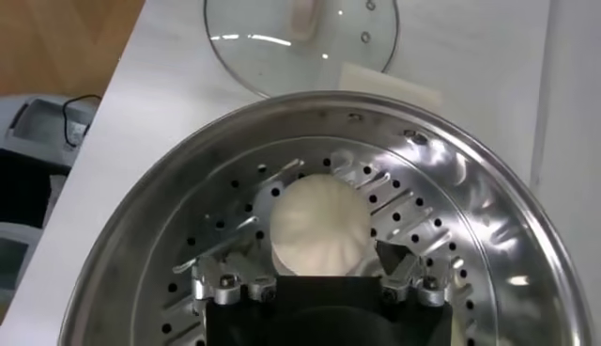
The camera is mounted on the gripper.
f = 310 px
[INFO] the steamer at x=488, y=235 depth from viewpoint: 23.4cm
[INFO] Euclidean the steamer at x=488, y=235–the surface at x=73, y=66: 145.2cm
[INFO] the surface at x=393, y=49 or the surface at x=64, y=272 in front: the surface at x=64, y=272
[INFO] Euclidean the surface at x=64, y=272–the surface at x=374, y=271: 35.3cm
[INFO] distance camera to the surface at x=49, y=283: 35.0cm
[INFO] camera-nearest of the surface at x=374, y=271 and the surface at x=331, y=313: the surface at x=331, y=313
